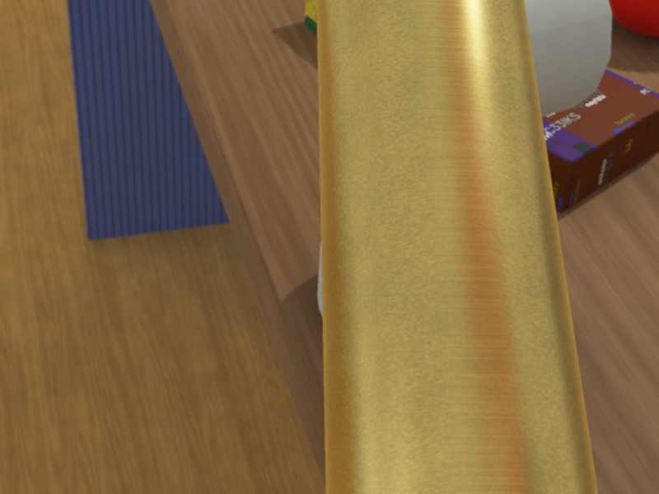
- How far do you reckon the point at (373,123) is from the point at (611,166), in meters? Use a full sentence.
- The Euclidean distance from the point at (373,123) to the point at (611,166) measures 0.352 m.
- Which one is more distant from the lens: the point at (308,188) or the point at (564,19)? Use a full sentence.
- Comparing how far the point at (308,188) and the point at (564,19) are from the camera, the farther is the point at (308,188).
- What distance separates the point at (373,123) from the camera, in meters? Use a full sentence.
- From the lens, the point at (373,123) is about 0.281 m away.
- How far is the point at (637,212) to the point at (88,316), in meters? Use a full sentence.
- The segment joining the point at (637,212) and the point at (88,316) has a length of 1.027 m.
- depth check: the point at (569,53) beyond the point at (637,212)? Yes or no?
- no
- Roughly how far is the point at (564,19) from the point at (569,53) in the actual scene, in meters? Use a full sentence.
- The segment joining the point at (564,19) and the point at (569,53) has a length of 0.013 m.
